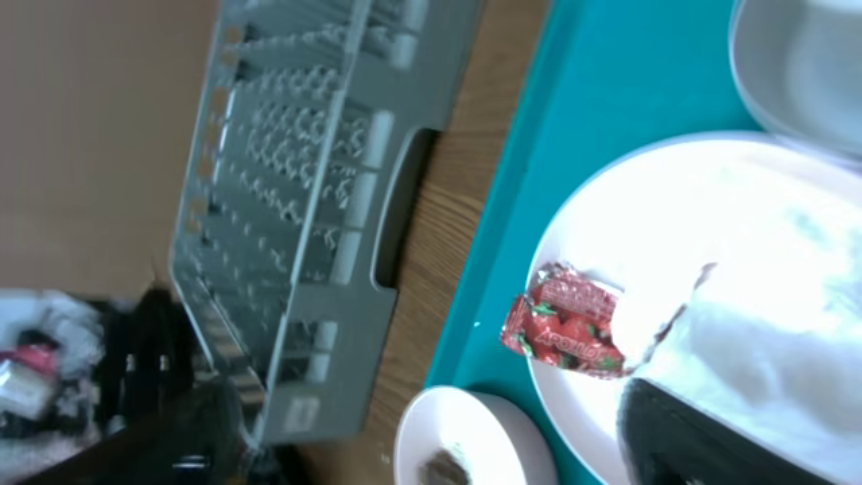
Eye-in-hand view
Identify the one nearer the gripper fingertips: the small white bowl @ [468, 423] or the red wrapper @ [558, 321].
red wrapper
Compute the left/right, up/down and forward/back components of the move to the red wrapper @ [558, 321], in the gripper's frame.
right: 7.3 cm, down: 7.2 cm, forward: 13.3 cm
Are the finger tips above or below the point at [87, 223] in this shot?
below
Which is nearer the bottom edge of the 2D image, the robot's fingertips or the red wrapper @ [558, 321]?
the robot's fingertips
